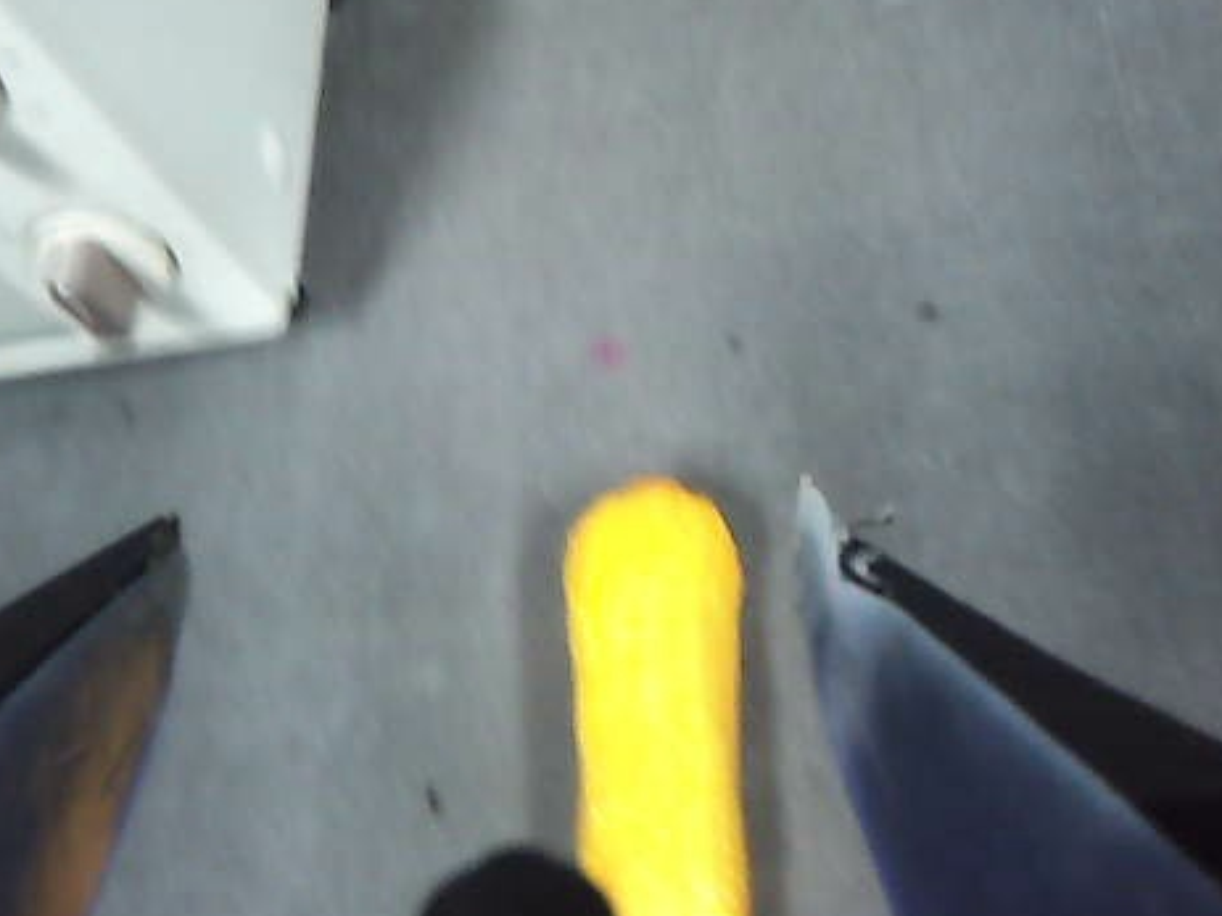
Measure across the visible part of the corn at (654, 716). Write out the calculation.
True size ≈ 4.0 cm
Edges: (574, 718), (742, 714)
Size in the image = √((742 - 574)² + (718 - 714)²) = 168 px
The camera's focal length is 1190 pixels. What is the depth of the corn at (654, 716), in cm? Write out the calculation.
Distance from the camera = focal length · true size / size in the image = 1190 · 4.0 / 168 = 28.3 cm
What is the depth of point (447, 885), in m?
0.293
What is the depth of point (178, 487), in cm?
37.1
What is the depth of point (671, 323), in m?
0.353
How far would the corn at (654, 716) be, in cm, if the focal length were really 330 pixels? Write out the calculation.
Distance from the camera = focal length · true size / size in the image = 330 · 4.0 / 168 = 7.9 cm
